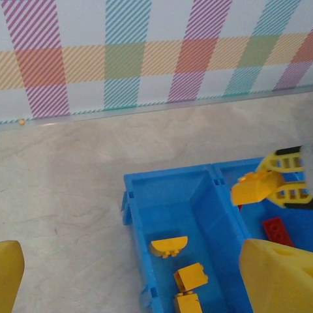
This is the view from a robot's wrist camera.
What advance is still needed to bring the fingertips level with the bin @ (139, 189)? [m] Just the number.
0.295

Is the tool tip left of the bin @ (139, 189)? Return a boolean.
true

